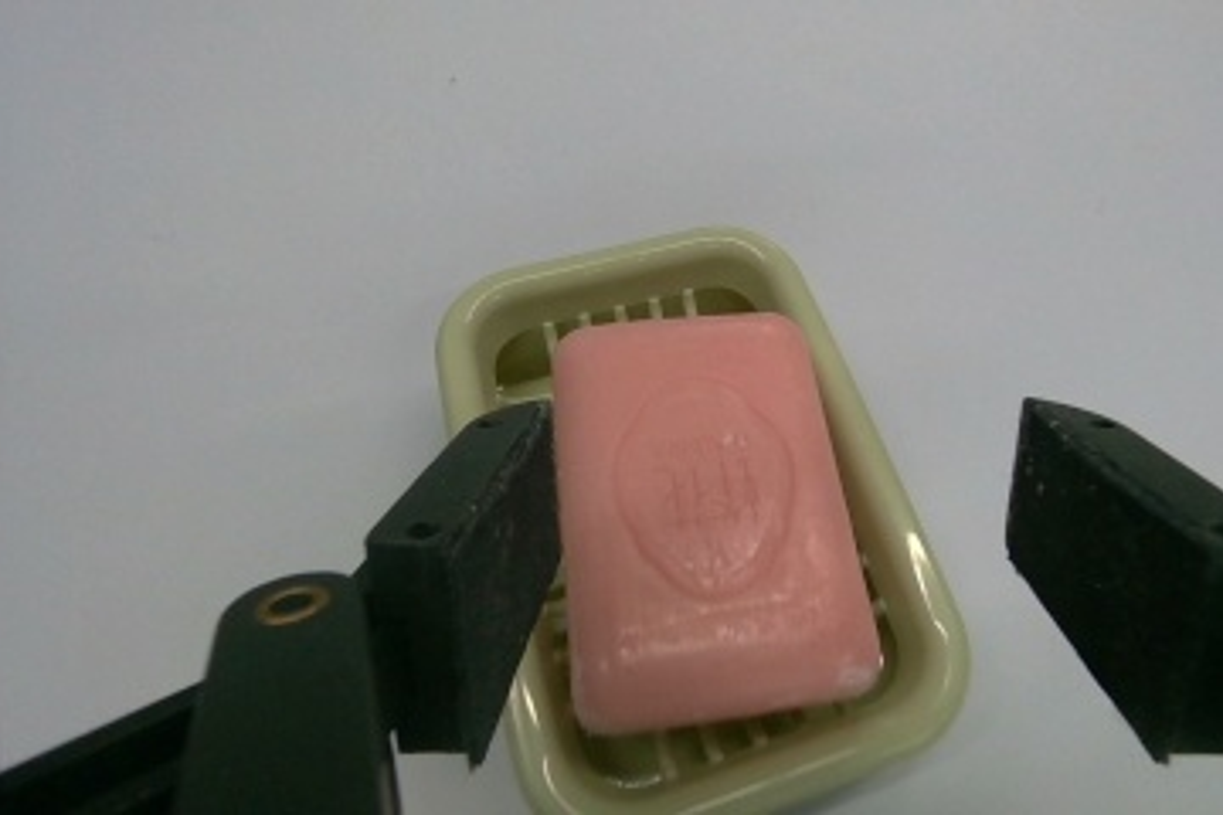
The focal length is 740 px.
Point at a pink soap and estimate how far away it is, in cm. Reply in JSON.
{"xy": [718, 606], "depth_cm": 11.7}
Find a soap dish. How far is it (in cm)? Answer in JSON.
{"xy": [749, 765], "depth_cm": 12.5}
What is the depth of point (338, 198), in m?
0.215
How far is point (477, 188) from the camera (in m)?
0.219
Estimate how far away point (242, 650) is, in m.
0.061
